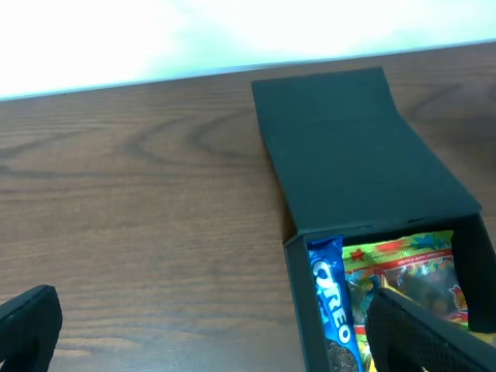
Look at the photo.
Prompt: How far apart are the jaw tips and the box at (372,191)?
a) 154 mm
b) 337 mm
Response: b) 337 mm

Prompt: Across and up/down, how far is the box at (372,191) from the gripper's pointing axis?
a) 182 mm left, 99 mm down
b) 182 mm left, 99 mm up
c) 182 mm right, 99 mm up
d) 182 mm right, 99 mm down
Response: d) 182 mm right, 99 mm down

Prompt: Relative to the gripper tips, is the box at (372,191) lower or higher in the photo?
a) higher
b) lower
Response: a) higher

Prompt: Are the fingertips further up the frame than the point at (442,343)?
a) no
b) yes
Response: b) yes

